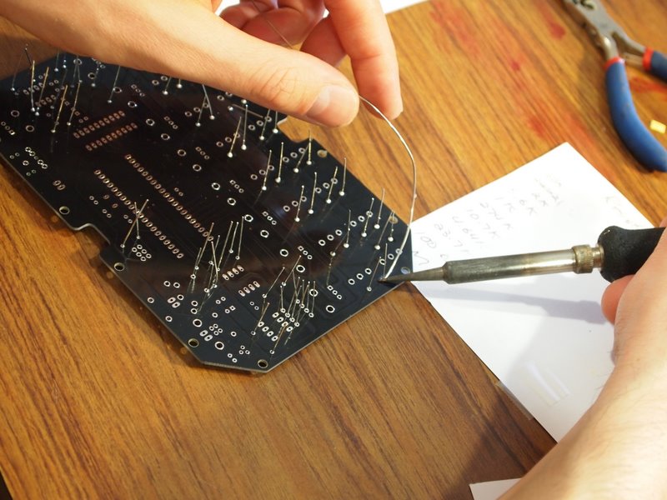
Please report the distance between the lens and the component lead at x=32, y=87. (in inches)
Approx. 18.9in
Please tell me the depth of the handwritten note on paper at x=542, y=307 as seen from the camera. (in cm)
Approx. 47.4cm
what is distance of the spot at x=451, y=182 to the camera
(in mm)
Approx. 506mm
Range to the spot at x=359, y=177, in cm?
Approx. 49.6cm
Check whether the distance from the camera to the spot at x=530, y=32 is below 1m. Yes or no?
Yes
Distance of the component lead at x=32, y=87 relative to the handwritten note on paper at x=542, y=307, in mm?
Approx. 237mm
